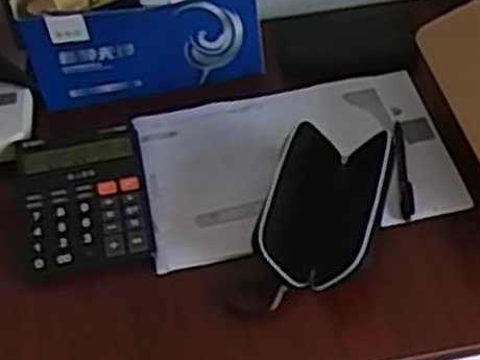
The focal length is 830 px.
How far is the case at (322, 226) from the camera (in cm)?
76.5
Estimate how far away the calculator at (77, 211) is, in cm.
79.9
